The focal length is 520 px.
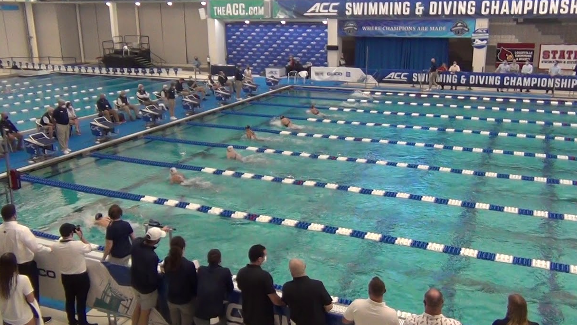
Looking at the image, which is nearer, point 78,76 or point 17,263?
point 17,263

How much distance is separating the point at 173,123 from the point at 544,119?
33.9ft

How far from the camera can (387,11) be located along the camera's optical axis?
71.6 feet

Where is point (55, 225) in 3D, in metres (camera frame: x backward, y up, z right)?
(-7.73, -0.92, -3.42)

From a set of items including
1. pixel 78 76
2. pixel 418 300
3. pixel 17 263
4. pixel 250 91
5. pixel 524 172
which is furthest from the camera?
pixel 78 76

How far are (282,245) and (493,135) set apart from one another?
8013 mm

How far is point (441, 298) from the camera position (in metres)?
3.30

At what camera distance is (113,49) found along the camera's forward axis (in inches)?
1119

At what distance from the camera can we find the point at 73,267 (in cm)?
457

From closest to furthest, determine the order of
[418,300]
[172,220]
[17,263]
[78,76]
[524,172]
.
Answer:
1. [17,263]
2. [418,300]
3. [172,220]
4. [524,172]
5. [78,76]

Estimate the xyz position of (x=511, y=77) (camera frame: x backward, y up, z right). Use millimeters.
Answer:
(-18745, 3048, 8009)

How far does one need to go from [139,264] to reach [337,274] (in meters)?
2.74

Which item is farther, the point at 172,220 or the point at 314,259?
the point at 172,220

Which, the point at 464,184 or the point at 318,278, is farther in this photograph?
the point at 464,184

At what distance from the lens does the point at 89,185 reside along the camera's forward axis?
9.38m

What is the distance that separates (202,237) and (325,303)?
3.90 meters

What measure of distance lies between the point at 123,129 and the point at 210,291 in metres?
10.8

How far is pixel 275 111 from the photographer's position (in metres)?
16.3

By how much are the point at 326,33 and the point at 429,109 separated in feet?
32.7

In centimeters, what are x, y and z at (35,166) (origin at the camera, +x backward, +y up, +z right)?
(-1029, -8, -494)

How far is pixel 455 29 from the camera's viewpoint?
21.4 m

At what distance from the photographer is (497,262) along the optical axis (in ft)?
20.4

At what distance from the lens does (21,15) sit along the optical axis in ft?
97.9
